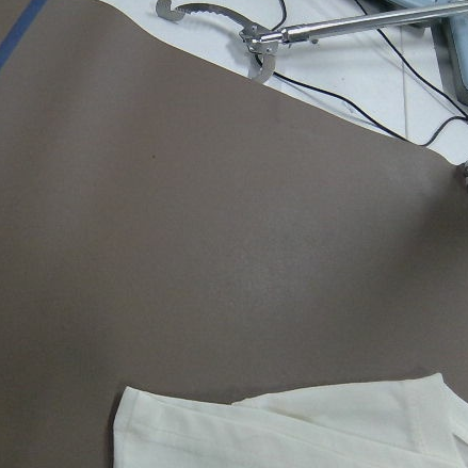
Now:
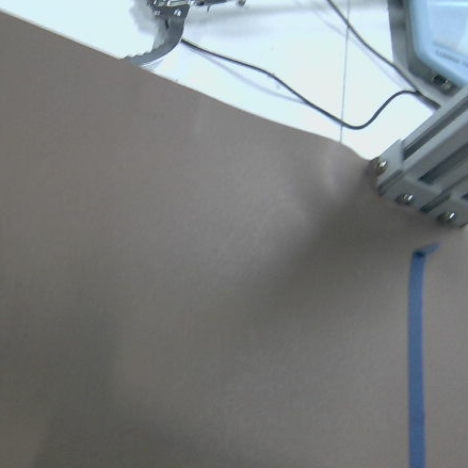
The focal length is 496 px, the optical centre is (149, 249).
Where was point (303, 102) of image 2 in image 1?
[373, 124]
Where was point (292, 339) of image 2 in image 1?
[415, 296]
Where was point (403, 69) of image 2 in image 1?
[453, 99]
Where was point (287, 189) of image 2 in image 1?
[395, 184]
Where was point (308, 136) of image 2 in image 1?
[406, 145]
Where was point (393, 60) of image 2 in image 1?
[444, 91]
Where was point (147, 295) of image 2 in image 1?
[305, 257]
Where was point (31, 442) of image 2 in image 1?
[243, 354]
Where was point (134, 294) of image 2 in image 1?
[296, 256]
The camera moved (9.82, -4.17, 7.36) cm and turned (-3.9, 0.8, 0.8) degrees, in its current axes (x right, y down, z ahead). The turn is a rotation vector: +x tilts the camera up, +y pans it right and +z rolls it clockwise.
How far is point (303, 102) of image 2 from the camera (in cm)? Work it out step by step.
Same point in image 1: (373, 124)
Lens distortion: small
Without the rotation = (373, 124) rotated by (3.9, -0.8, -0.8) degrees = (367, 85)
Shift in x = 367 - 303 = 64 px
Pixels from centre = 367 - 149 = 218 px
Depth = (focal length · move right - pixels from centre · move ahead) / shift = (496 · 9.82 - 218 · 7.36) / 64 = (4870.72 - 1604.48) / 64 = 3266.24 / 64 = 51.0 cm
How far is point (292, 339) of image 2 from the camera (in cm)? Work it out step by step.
Same point in image 1: (415, 296)
Lens distortion: small
Without the rotation = (415, 296) rotated by (3.9, -0.8, -0.8) degrees = (406, 258)
Shift in x = 406 - 292 = 114 px
Pixels from centre = 406 - 149 = 257 px
Depth = (focal length · move right - pixels from centre · move ahead) / shift = (496 · 9.82 - 257 · 7.36) / 114 = (4870.72 - 1891.52) / 114 = 2979.2 / 114 = 26.1 cm
